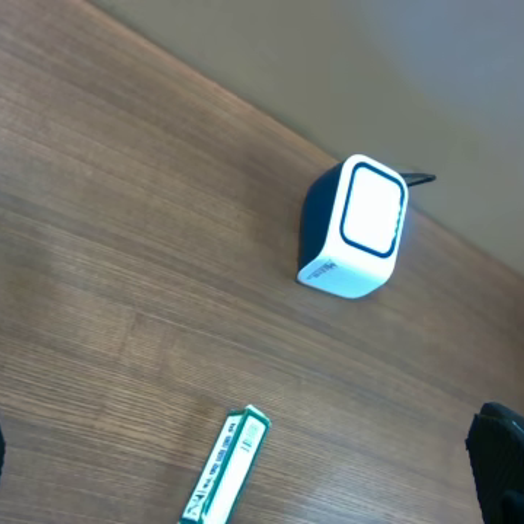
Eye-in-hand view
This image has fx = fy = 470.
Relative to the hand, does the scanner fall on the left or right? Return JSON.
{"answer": "right"}

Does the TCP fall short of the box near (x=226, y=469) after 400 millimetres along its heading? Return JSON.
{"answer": false}

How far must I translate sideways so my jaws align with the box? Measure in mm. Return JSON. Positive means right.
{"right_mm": -8}

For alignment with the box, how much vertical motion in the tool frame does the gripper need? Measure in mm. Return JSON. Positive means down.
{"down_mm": 216}

